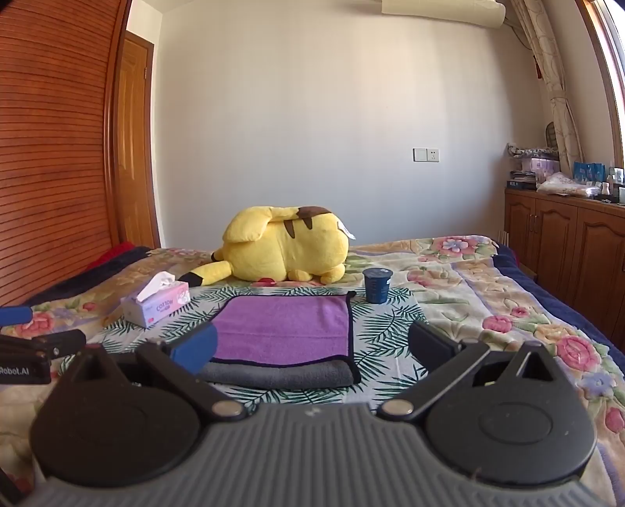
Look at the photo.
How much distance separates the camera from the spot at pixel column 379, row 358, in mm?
423 mm
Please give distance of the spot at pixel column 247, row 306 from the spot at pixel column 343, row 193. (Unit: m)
1.308 m
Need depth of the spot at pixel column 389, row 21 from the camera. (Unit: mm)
1411 mm
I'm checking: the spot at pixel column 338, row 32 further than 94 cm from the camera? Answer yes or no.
yes
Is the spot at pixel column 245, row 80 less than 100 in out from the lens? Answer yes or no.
yes
